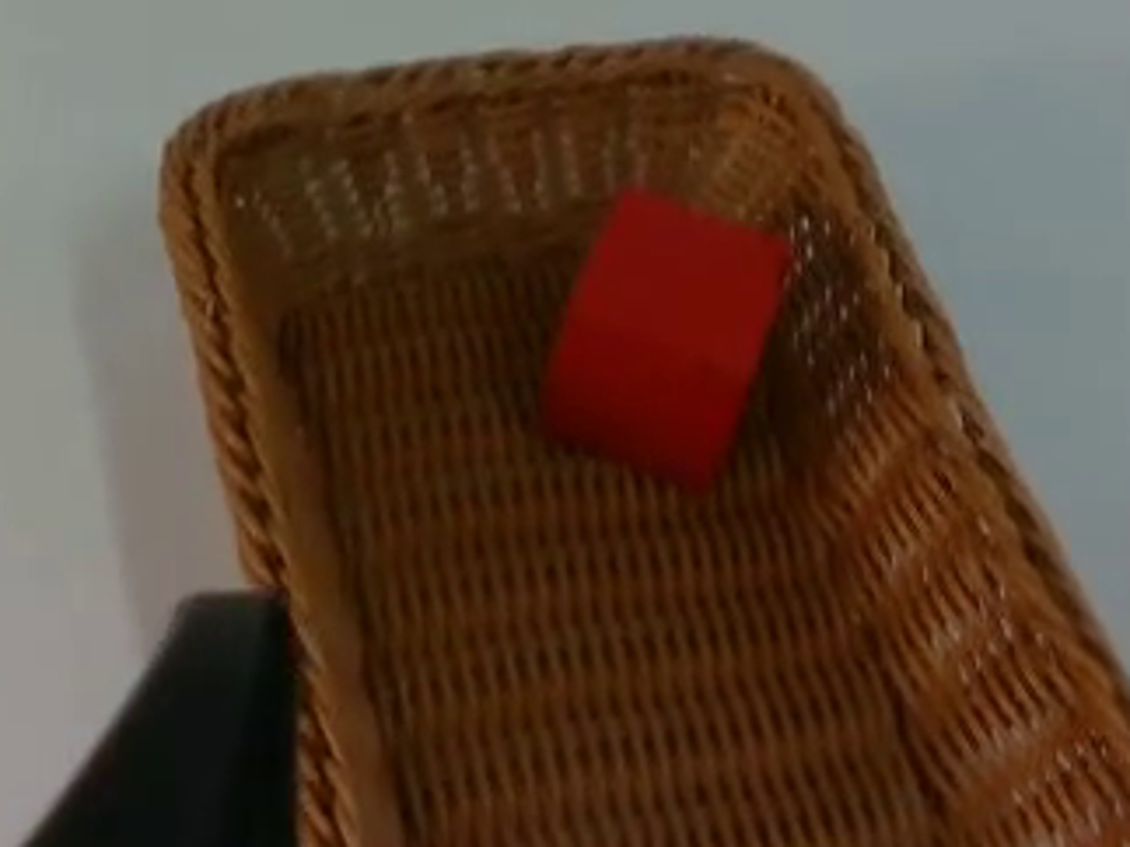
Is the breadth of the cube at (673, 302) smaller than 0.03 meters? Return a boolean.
False
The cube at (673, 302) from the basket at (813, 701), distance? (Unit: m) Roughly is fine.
0.10
